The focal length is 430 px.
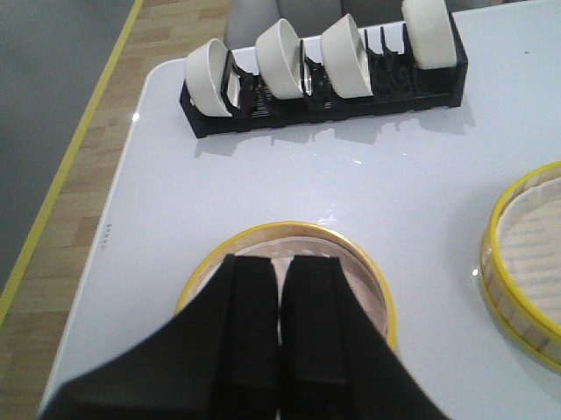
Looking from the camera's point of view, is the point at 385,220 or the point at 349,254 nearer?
the point at 349,254

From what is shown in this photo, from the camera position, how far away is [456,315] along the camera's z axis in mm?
450

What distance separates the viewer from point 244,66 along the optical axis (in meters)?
0.771

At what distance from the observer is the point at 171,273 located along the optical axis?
0.547 meters

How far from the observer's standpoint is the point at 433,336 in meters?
0.442

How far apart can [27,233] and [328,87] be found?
5.638 feet

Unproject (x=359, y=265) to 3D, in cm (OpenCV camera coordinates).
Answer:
(8.3, 7.9, 45.4)

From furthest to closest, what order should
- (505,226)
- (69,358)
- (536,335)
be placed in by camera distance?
(69,358), (505,226), (536,335)

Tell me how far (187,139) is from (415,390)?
653mm

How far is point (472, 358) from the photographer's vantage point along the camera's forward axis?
423 mm

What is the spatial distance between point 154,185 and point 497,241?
1.507ft

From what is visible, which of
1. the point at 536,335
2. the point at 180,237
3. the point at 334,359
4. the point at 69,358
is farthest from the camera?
the point at 180,237

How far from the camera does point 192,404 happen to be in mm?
61

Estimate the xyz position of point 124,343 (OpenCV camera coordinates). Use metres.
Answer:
(-0.181, 0.177, 0.502)

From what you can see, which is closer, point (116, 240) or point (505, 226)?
point (505, 226)

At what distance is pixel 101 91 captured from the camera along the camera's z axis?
7.637 feet

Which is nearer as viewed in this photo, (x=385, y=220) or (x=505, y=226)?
(x=505, y=226)

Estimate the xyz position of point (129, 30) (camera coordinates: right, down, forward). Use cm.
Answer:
(-93.1, -98.5, 265.3)

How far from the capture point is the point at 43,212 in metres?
1.880

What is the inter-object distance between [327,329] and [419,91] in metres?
0.594

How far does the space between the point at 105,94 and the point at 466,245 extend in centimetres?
222.0

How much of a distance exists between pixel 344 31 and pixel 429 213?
262 millimetres

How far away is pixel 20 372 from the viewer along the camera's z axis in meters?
1.460
